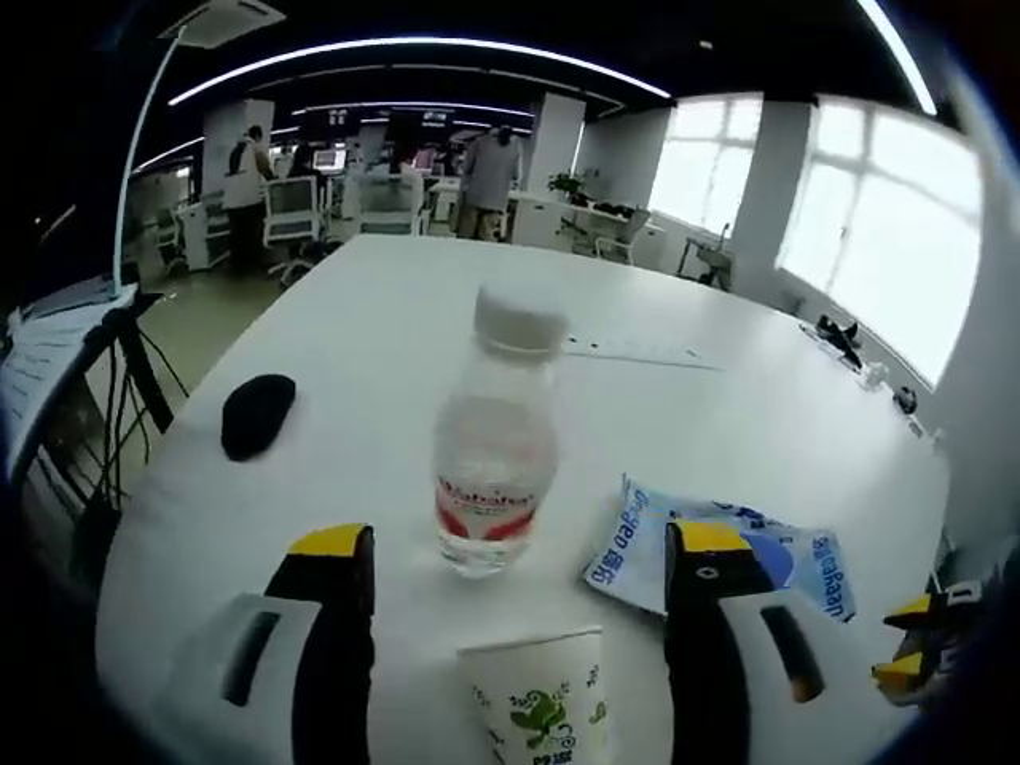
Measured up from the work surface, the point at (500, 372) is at 6 in.
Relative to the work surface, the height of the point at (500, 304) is 7 in.
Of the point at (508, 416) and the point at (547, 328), the point at (508, 416) is lower.
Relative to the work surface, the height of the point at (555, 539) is 0 in.
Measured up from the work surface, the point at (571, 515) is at 0 in.
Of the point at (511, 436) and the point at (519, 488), the point at (519, 488) is lower.
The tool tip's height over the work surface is 4 in.
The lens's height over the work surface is 8 in.
